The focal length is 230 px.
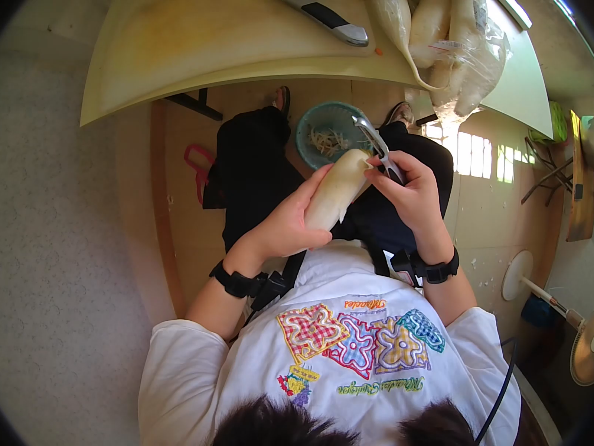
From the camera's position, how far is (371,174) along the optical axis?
0.275 meters

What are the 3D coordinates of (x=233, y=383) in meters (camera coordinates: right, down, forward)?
(-0.058, 0.148, 0.166)

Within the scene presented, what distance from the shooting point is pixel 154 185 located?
930 millimetres

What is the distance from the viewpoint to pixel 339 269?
34.0 centimetres

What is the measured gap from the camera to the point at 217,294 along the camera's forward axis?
314 mm

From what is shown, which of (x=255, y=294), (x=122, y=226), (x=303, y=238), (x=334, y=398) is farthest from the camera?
(x=122, y=226)

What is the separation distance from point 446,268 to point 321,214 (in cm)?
19.8

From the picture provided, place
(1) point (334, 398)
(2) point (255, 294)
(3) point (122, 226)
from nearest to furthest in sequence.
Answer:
1. (1) point (334, 398)
2. (2) point (255, 294)
3. (3) point (122, 226)

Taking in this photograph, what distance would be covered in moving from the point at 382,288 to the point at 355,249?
0.294 feet

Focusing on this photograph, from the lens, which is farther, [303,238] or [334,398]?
[303,238]

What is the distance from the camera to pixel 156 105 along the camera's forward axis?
85.4cm

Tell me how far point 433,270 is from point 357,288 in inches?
4.59

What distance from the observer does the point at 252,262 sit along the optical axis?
0.308 m

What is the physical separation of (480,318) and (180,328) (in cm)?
44.0

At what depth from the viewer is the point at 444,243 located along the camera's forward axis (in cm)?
26.4

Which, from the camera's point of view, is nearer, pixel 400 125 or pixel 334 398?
pixel 334 398

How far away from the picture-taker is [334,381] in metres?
0.179

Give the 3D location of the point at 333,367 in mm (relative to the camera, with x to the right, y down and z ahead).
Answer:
(37, 143, 191)

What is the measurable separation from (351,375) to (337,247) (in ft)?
0.761

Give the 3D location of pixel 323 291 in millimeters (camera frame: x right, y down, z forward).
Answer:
(38, 96, 307)

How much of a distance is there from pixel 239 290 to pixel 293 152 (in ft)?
1.819

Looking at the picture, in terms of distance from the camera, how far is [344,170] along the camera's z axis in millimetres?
287
